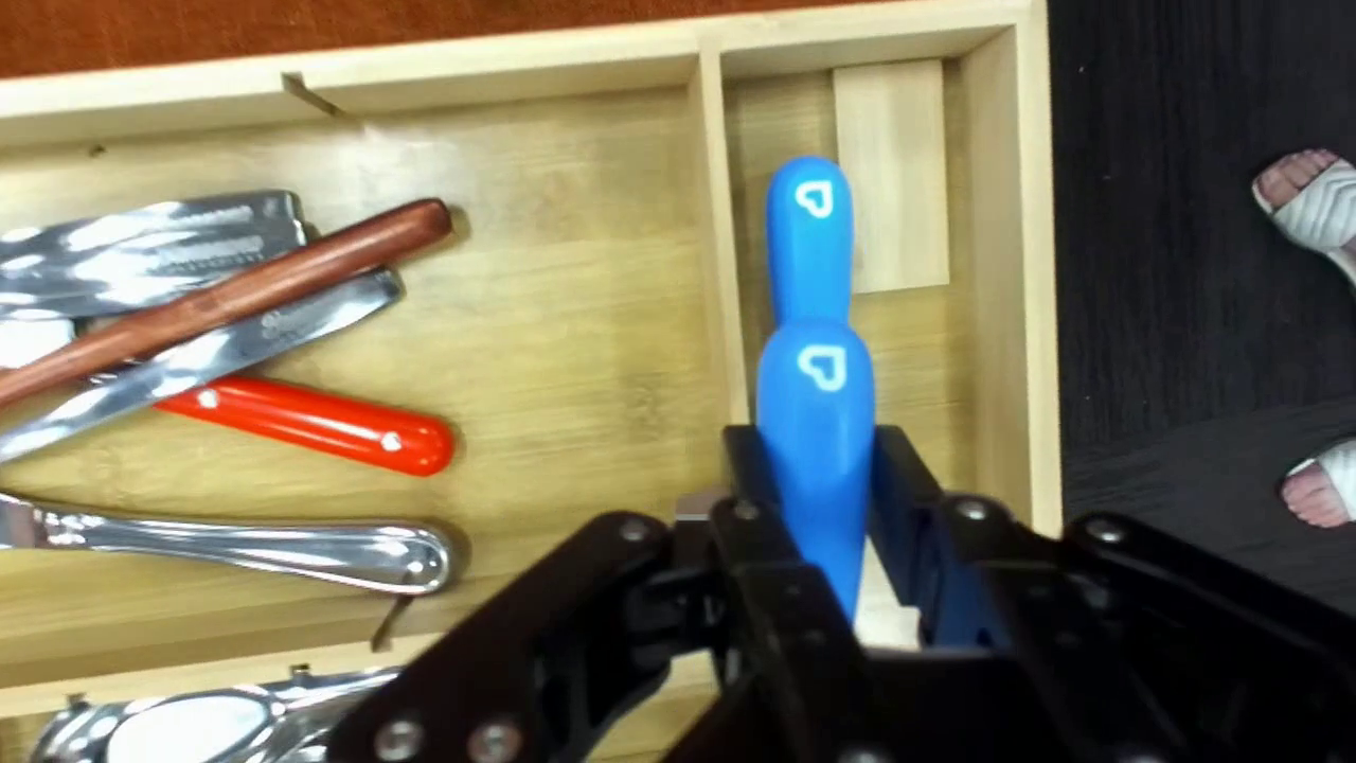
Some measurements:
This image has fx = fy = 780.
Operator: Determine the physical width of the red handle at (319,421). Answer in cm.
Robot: 1.7 cm.
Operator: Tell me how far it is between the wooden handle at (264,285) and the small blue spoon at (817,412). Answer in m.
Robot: 0.156 m.
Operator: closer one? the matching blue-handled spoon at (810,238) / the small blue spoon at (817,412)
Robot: The small blue spoon.
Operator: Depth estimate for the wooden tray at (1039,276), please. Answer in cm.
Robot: 20.5 cm.
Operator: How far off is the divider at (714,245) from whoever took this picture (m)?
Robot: 0.205 m.
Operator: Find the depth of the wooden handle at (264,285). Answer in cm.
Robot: 21.5 cm.
